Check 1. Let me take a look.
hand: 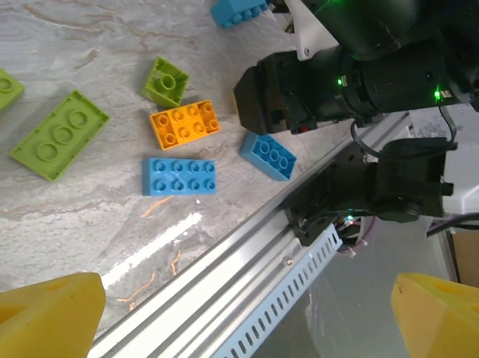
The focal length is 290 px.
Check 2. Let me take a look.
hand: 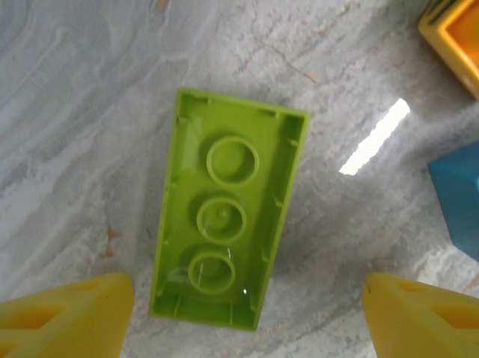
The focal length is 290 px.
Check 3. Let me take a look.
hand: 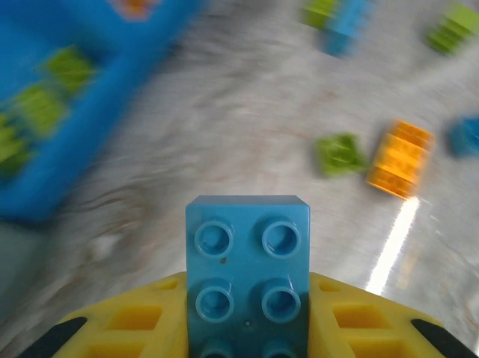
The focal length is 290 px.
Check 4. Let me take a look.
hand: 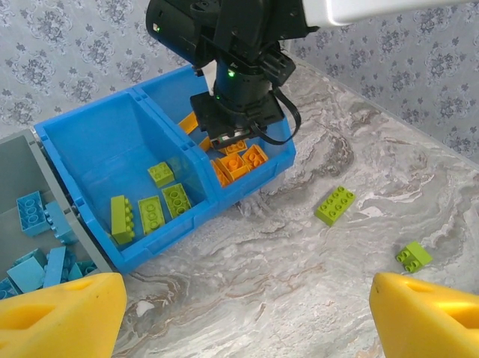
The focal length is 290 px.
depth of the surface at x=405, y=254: 393 millimetres
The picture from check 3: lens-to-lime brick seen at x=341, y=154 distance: 240 millimetres
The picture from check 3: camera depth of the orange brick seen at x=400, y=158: 238 millimetres
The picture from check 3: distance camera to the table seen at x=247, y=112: 271 millimetres
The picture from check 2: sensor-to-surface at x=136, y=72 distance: 79 millimetres
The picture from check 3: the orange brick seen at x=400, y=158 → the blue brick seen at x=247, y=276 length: 212 millimetres
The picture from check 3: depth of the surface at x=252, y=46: 288 millimetres
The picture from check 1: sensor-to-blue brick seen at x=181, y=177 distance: 256 millimetres
